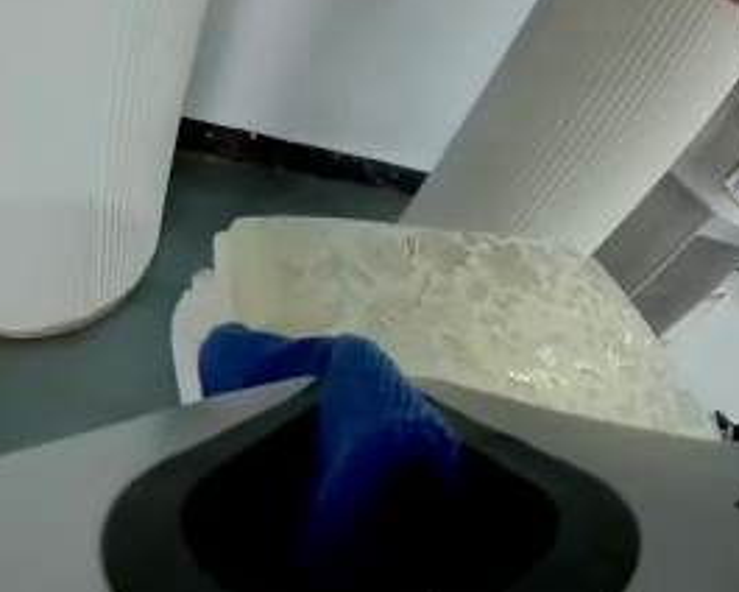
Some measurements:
(1) In this picture, how far from the camera is pixel (690, 235), in m? A rough figure will do.
Solution: 0.97 m.
(2) Locate the blue cloth and estimate the distance from the camera (m).
Solution: (347, 450), 0.08 m
